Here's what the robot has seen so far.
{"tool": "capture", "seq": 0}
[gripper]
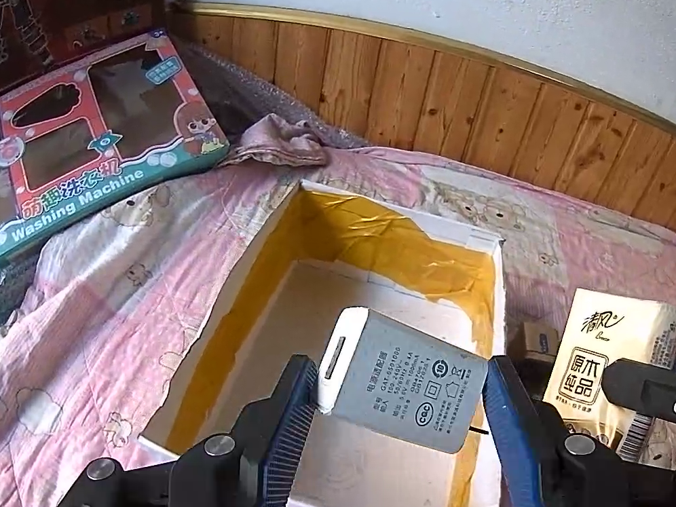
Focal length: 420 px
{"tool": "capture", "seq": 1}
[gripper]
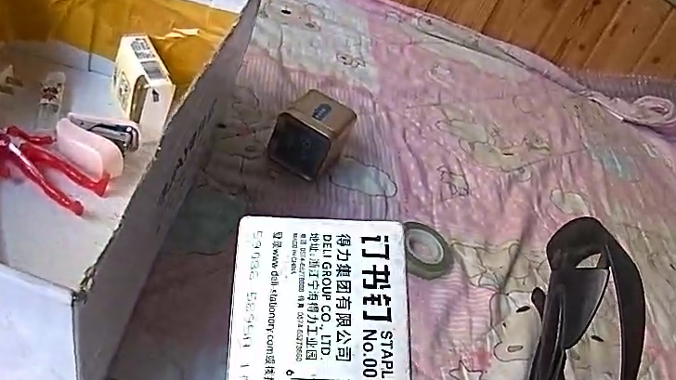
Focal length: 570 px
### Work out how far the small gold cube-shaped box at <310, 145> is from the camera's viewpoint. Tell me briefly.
About 0.429 m from the camera.

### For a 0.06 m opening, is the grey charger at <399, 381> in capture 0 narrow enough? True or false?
True.

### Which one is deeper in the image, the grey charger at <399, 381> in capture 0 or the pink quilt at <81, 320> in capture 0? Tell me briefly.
The pink quilt, I'd say.

